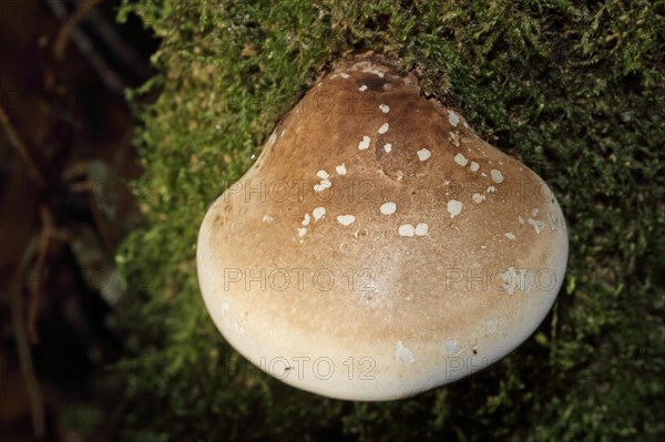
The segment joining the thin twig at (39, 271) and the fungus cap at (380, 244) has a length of 234 millimeters.
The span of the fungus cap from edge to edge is 103 millimeters.
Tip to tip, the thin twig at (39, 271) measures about 63 millimeters.
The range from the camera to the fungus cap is 248 millimeters.
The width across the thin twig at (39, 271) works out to 4 millimeters.
